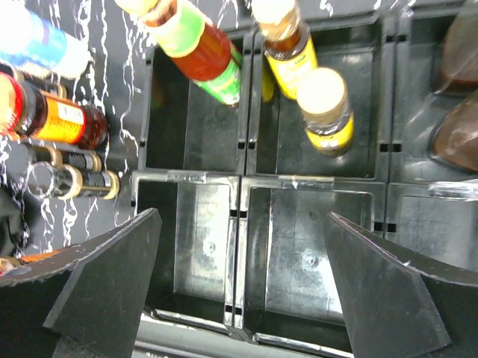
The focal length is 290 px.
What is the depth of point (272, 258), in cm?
33.3
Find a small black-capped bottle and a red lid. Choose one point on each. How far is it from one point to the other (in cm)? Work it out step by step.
Small black-capped bottle: pixel (65, 182), depth ≈ 32.5 cm
Red lid: pixel (10, 89), depth ≈ 29.7 cm
Gap in the image plane ≈ 10.3 cm
Depth gap = 32.5 - 29.7 = 2.8 cm
Total distance = √(gap in the image plane² + depth gap²) = √(10.3² + 2.8²) = 10.7 cm
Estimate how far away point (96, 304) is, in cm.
8.9
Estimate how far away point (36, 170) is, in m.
0.318
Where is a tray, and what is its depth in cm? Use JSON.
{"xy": [352, 46], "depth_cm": 30.9}
